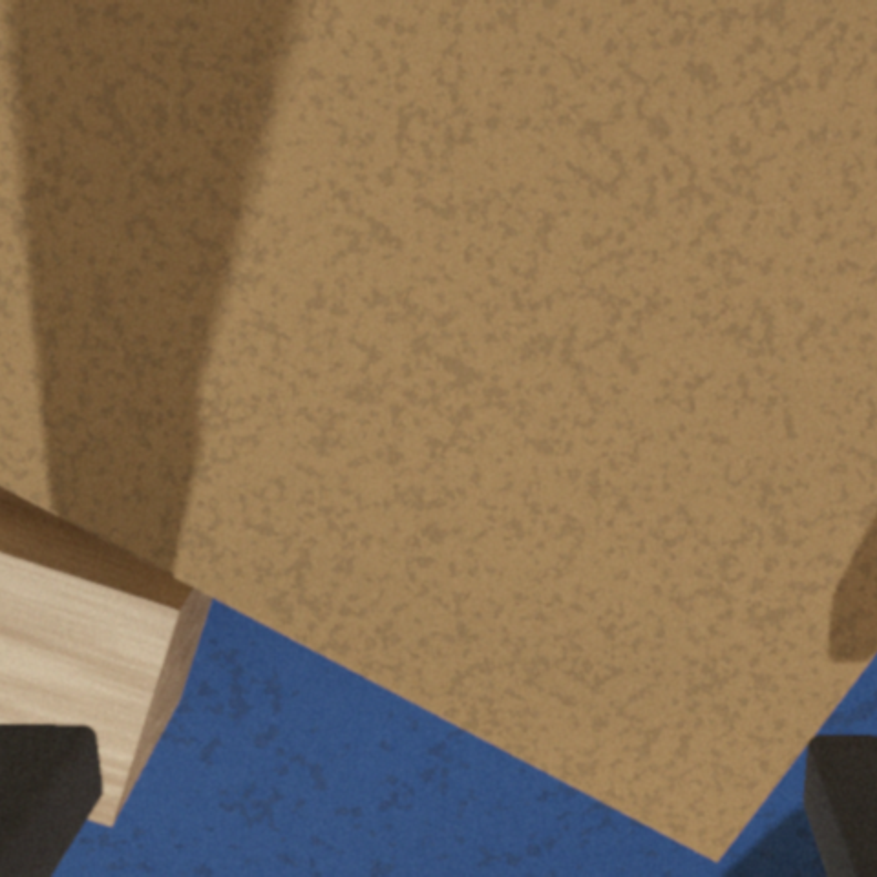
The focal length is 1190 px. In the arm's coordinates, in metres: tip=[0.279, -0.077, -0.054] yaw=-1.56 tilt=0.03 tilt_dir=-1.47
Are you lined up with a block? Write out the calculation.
Block: pixel (30, 638)
Going straight down, the gripper lands at: (455, 713)
Gap right in the image ~ -0.049 m
Gap up in the image ~ 0.004 m
Image right, in the arm's axes = (cos(yaw), sin(yaw)) = (cos(-1.56), sin(-1.56)) = (0.011, -1.000)
Image up, in the arm's axes = (-sin(yaw), cos(yaw)) = (1.000, 0.011)
Move = gap right * image right + gap up * image up = -0.049 * (0.011, -1.000) + 0.004 * (1.000, 0.011) = (0.003, 0.049) m
Target = tip + move = (0.279, -0.077) + (0.003, 0.049) = (0.282, -0.028) m
Distance to move = sqrt(0.003**2 + 0.049**2) = 0.049 m
Lined up (within 0.02 m)? 0.049 >= 0.02, so no
